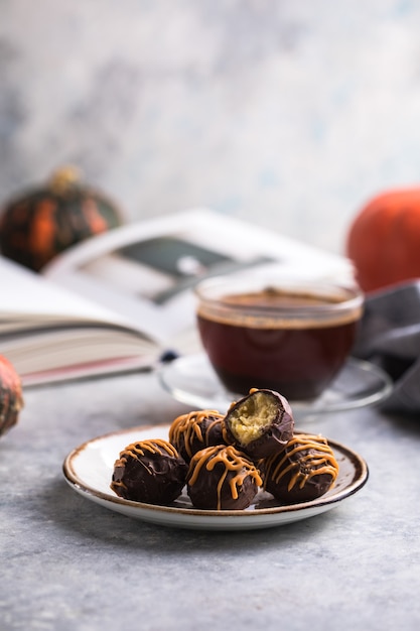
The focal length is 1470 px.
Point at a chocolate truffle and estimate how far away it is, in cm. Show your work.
Position in the image: (149, 473)
Edge pixels: (112, 477), (187, 470)
Size in pixels = sqrt((187 - 112)**2 + (477 - 470)**2) = 75 px
True size ~ 3.7 cm
Distance from the camera = focal length * true size / size in pixels = 1470 * 3.7 / 75 = 72.5 cm
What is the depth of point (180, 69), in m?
1.66
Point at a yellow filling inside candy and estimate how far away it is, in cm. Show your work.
Position in the image: (253, 417)
Edge pixels: (235, 436), (271, 397)
Size in pixels = sqrt((271 - 235)**2 + (436 - 397)**2) = 53 px
True size ~ 2.6 cm
Distance from the camera = focal length * true size / size in pixels = 1470 * 2.6 / 53 = 72.1 cm
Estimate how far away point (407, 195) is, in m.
1.09
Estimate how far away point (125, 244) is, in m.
1.23
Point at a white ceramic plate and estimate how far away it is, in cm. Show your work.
Position in the image: (181, 510)
Edge pixels: (66, 477), (351, 495)
Size in pixels = sqrt((351 - 66)**2 + (495 - 477)**2) = 286 px
True size ~ 13.9 cm
Distance from the camera = focal length * true size / size in pixels = 1470 * 13.9 / 286 = 71.4 cm
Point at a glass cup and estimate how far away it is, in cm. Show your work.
Position in the image: (278, 331)
Edge pixels: (199, 327), (355, 335)
Size in pixels = sqrt((355 - 199)**2 + (335 - 327)**2) = 156 px
True size ~ 9.6 cm
Distance from the camera = focal length * true size / size in pixels = 1470 * 9.6 / 156 = 90.5 cm
